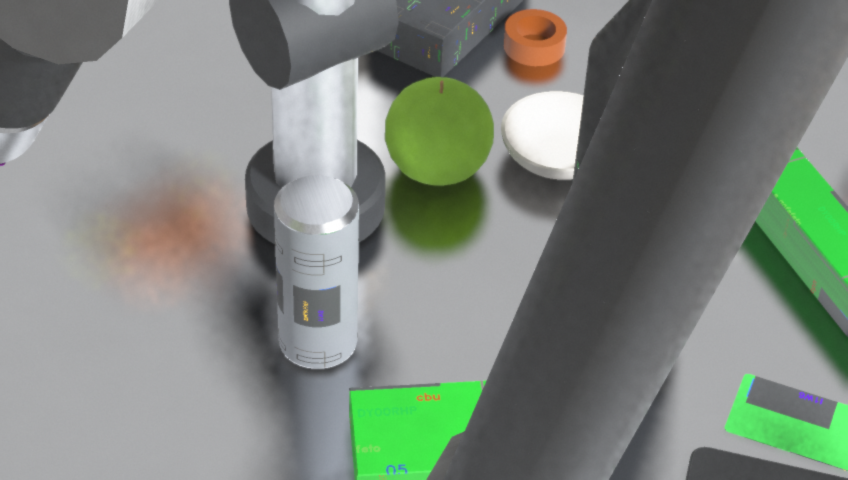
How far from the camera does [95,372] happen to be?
1.193 m

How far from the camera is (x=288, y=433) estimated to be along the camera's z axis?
1162mm

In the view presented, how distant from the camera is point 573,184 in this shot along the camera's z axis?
71.1 centimetres

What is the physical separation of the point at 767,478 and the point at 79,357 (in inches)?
18.02

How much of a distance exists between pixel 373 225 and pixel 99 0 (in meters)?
0.621

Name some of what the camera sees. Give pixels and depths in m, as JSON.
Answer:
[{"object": "can", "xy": [317, 270], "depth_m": 1.131}, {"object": "bowl", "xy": [544, 133], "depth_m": 1.372}]

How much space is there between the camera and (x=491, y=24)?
1460 millimetres

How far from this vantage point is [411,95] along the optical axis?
1298mm

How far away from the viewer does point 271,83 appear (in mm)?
1184

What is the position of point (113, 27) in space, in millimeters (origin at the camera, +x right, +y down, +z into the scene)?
(-118, -81, 683)

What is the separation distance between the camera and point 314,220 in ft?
3.643

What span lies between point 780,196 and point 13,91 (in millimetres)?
656

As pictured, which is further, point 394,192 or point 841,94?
point 841,94

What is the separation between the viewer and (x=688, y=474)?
113.9 cm

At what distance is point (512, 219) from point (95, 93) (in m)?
0.344

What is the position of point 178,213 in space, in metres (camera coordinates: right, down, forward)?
(-0.178, -0.019, 1.303)

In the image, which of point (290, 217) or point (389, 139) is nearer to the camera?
point (290, 217)

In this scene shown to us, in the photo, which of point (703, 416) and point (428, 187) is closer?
point (703, 416)
